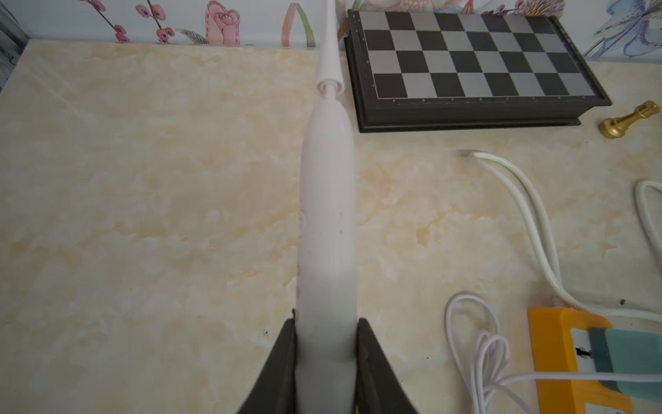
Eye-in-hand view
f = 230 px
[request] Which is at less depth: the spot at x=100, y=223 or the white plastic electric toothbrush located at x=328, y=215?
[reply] The white plastic electric toothbrush located at x=328, y=215
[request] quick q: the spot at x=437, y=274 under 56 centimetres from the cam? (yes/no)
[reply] Yes
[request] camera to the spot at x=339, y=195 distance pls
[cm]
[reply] 7.7 centimetres
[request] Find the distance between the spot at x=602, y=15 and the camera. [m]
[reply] 0.350 metres
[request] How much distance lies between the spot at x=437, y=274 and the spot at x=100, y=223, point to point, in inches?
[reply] 13.0 inches
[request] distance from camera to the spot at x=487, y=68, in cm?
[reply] 29.0 centimetres
